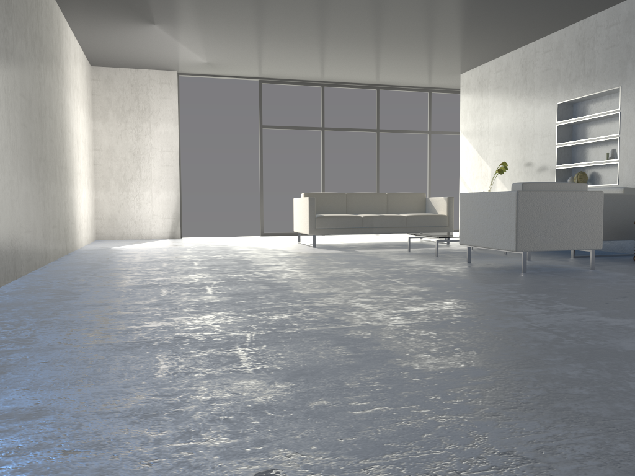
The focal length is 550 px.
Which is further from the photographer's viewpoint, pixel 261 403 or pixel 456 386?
pixel 456 386

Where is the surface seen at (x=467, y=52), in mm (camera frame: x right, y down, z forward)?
(1974, -2448, 7249)

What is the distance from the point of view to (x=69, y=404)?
1385mm

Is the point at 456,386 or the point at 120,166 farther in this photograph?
the point at 120,166

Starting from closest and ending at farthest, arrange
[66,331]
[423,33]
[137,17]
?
1. [66,331]
2. [137,17]
3. [423,33]

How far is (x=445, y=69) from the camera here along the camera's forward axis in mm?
8182

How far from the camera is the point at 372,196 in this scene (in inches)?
284

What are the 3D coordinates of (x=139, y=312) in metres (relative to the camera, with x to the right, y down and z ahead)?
(-0.83, 0.35, 2.57)

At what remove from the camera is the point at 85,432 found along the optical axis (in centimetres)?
121

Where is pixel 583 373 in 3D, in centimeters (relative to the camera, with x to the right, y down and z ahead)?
(78, 40, 162)

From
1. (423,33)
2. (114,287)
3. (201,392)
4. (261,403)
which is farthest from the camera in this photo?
(423,33)

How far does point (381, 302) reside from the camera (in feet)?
9.24

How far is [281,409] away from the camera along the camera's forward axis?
1344 mm

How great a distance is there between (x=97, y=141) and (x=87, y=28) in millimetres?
2077

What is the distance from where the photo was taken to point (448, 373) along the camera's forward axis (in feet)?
5.33

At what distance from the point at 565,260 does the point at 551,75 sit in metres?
2.71

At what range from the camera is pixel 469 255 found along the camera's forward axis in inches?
185

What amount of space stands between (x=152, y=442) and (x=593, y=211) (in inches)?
150

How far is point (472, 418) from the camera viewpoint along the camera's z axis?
4.21 feet

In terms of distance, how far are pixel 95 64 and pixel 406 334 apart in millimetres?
7204

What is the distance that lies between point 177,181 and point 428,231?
3864 millimetres

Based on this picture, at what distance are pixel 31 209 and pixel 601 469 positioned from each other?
167 inches

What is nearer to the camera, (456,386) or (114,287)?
(456,386)
